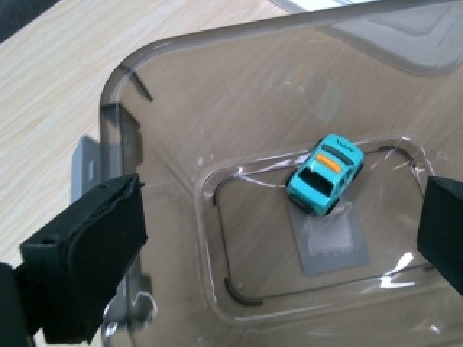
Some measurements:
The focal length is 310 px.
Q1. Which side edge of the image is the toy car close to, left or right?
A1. Right

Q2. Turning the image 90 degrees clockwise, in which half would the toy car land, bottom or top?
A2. Bottom

